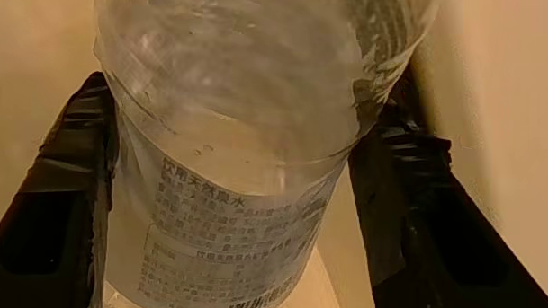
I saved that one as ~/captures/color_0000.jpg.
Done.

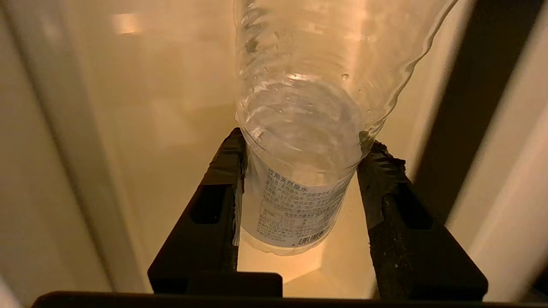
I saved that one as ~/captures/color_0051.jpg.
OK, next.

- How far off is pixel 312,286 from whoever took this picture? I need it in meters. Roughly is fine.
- roughly 0.32 meters
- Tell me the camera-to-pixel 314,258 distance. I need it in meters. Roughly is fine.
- roughly 0.32 meters
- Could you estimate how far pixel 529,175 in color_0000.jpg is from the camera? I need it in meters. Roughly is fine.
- roughly 0.25 meters
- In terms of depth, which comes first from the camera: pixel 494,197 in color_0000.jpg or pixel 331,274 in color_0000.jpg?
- pixel 494,197 in color_0000.jpg
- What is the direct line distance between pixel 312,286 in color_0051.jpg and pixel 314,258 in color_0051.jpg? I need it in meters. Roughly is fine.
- roughly 0.03 meters
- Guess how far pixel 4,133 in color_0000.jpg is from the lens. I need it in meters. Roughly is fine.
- roughly 0.23 meters
